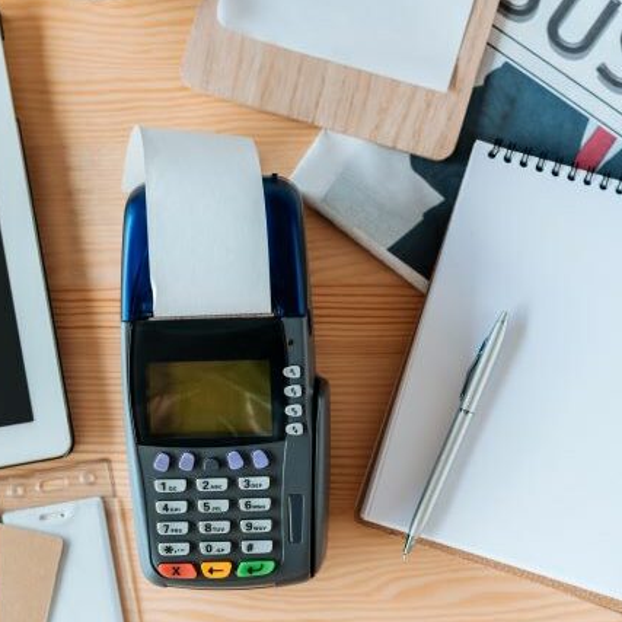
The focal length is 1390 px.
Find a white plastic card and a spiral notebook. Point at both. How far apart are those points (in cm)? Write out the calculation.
White plastic card: pixel (79, 586), depth ≈ 74.2 cm
Spiral notebook: pixel (571, 379), depth ≈ 72.7 cm
Difference across the image ≈ 28.1 cm
Depth difference = 74.2 − 72.7 = 1.5 cm
Straight-line distance = √(difference across the image² + depth difference²) = √(28.1² + 1.5²) = 28.1 cm
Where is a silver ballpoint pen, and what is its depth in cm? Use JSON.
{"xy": [456, 427], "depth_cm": 71.7}
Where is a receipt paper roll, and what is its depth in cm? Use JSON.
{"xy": [203, 222], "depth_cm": 64.9}
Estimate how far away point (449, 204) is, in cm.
73.8
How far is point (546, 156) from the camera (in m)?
0.738
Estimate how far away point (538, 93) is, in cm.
73.6
